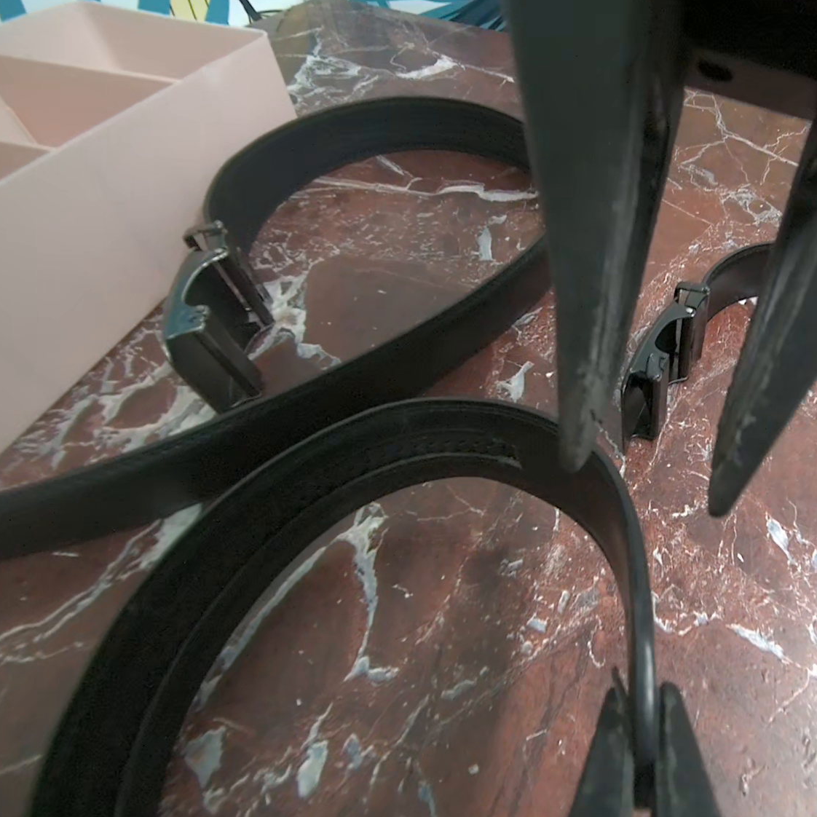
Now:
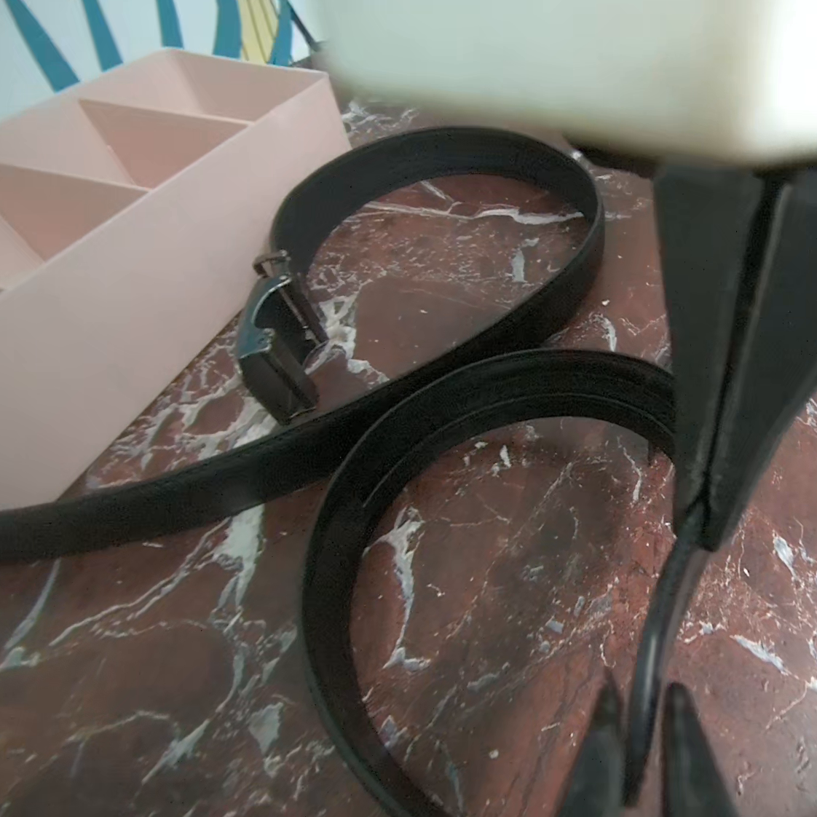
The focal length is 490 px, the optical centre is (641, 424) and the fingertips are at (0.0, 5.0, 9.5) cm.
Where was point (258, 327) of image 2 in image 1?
[190, 304]
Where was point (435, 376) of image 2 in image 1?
[397, 360]
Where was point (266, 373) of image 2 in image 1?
[200, 356]
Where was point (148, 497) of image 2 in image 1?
[60, 499]
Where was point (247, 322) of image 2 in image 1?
[176, 299]
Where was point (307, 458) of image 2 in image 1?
[251, 450]
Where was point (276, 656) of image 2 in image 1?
[217, 674]
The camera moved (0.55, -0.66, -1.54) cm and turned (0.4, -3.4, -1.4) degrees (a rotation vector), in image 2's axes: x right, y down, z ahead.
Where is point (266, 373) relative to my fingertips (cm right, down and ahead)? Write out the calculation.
In image 1: (200, 356)
Lens distortion: small
Without the rotation = (200, 356) rotated by (-0.4, 3.4, 1.4) degrees = (252, 353)
Parallax in y = 353 - 373 = -20 px
Pixels from centre = 353 - 424 = -71 px
Depth = (focal length * move down - pixels from centre * move ahead) / parallax = (490 * (-0.66) - (-71) * (-1.54)) / (-20) = (-323.4 - 109.34) / (-20) = -432.74 / (-20) = 21.6 cm
Right of the camera: about -16.6 cm
Down from the camera: about -2.1 cm
Offset = (right, down, depth) - fingertips = (-16.6, -2.1, 21.6) - (0.0, 5.0, 9.5) = (-16.6, -7.1, 12.1) cm
Between the fingers? no
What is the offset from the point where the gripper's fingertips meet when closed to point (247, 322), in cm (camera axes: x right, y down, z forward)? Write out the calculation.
In image 1: (176, 299)
Lens distortion: small
Without the rotation = (176, 299) rotated by (-0.4, 3.4, 1.4) degrees = (232, 299)
Parallax in y = 299 - 322 = -23 px
Pixels from centre = 299 - 424 = -125 px
Depth = (focal length * move down - pixels from centre * move ahead) / parallax = (490 * (-0.66) - (-125) * (-1.54)) / (-23) = (-323.4 - 192.5) / (-23) = -515.9 / (-23) = 22.4 cm
Right of the camera: about -18.1 cm
Down from the camera: about -4.4 cm
Offset = (right, down, depth) - fingertips = (-18.1, -4.4, 22.4) - (0.0, 5.0, 9.5) = (-18.1, -9.4, 12.9) cm
Between the fingers? no
